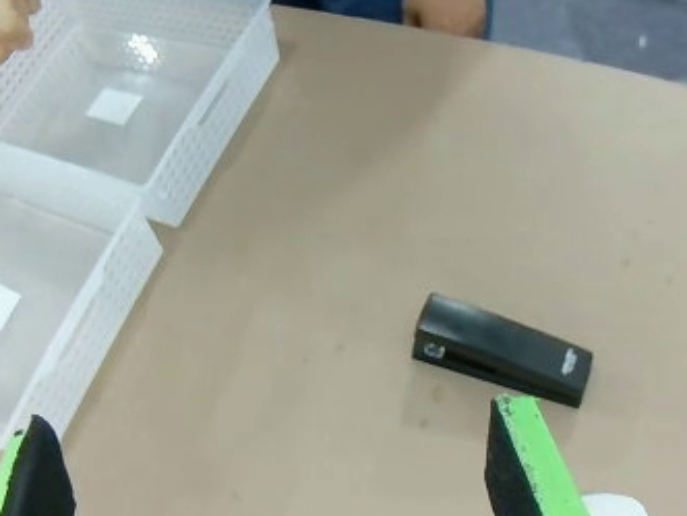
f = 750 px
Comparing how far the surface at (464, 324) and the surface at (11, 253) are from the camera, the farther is the surface at (11, 253).
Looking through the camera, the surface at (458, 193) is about 56.4 centimetres away.
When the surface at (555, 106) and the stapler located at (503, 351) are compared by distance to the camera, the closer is the stapler located at (503, 351).
